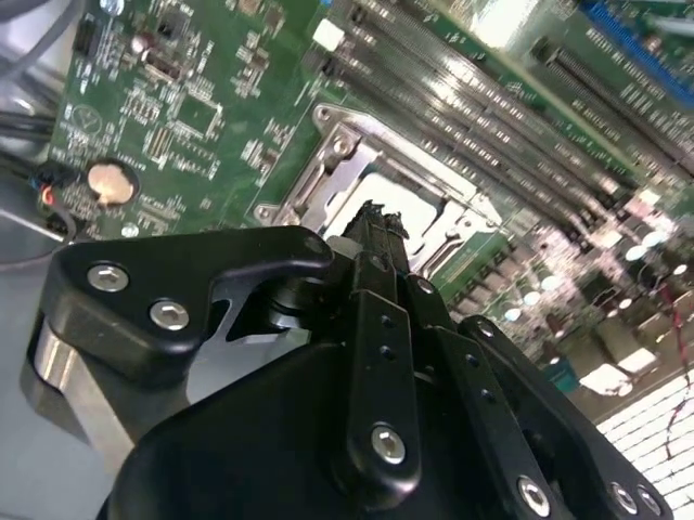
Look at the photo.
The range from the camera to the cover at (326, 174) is 18.9cm.
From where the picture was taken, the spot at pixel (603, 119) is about 17.4cm away.
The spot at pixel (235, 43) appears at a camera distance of 16.5cm.
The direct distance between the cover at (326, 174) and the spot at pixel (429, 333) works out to 10.6cm.
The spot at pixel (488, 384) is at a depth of 8.7cm.
